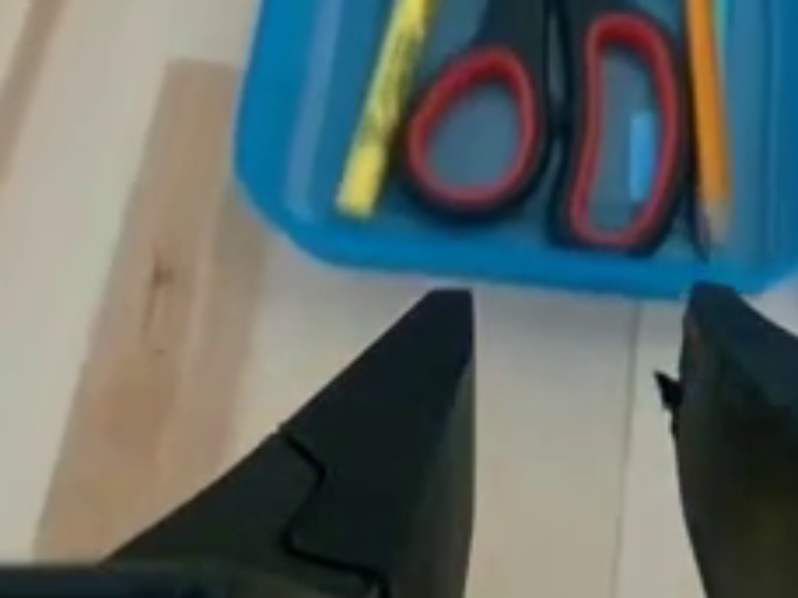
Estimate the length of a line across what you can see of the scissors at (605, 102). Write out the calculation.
True span ≈ 6.2 cm
Edge pixels: (470, 41), (690, 140)
Span in pixels = √((690 - 470)² + (140 - 41)²) = 241 px
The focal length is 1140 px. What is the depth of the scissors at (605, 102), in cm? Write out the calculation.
Depth = focal length × true span / span in pixels = 1140 × 6.2 / 241 = 29.3 cm
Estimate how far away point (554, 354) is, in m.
0.275
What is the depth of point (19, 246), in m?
0.289
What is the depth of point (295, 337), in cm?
27.8
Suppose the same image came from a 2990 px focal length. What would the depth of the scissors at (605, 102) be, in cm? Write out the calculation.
Depth = focal length × true span / span in pixels = 2990 × 6.2 / 241 = 76.9 cm
